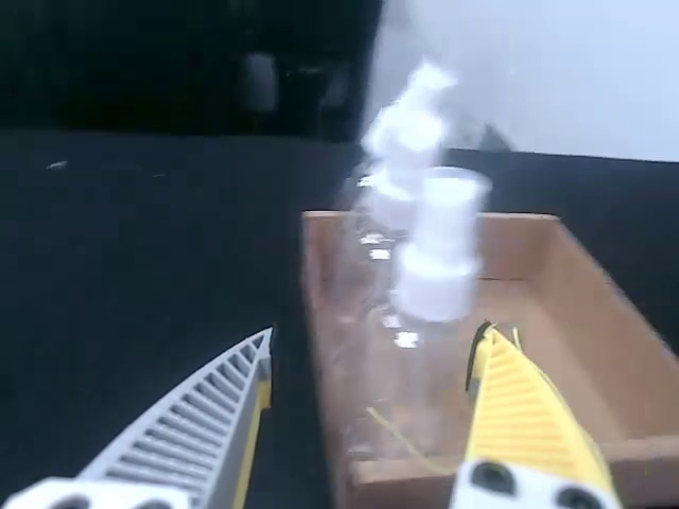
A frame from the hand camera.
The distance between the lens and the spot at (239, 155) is 15.9 inches.
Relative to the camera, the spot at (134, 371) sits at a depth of 9.3 inches.
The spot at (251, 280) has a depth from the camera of 11.6 inches.
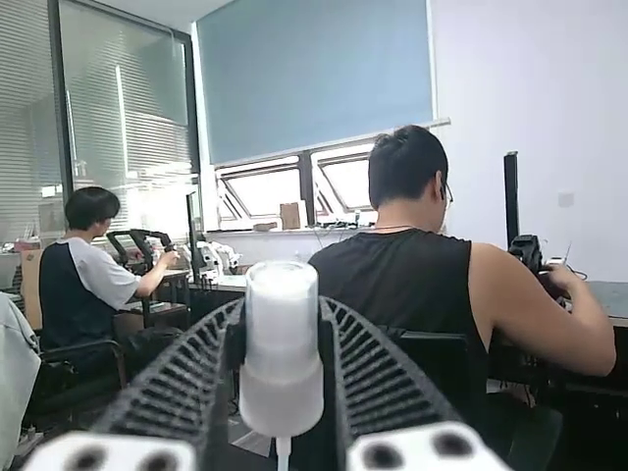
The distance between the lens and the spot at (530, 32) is 76.7 inches.
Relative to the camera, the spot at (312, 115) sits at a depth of 107.7 inches.
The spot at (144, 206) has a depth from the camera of 128.6 inches.
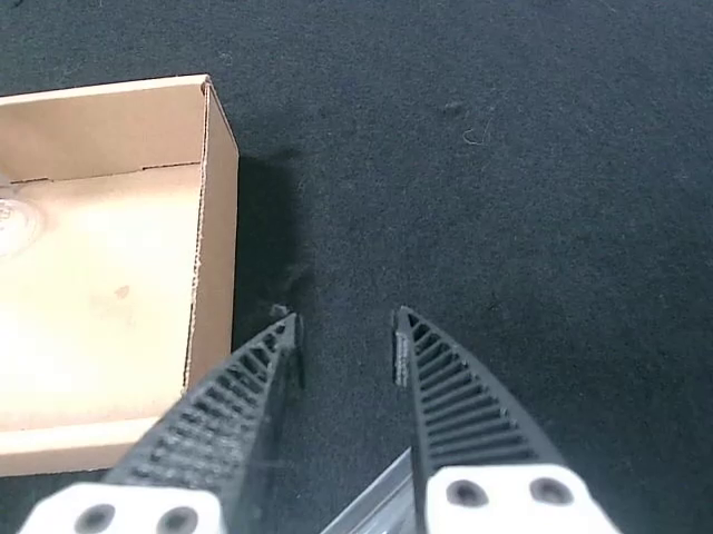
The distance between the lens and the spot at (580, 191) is 9.0 inches.
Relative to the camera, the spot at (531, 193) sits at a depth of 9.1 inches.
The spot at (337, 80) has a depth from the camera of 11.0 inches.
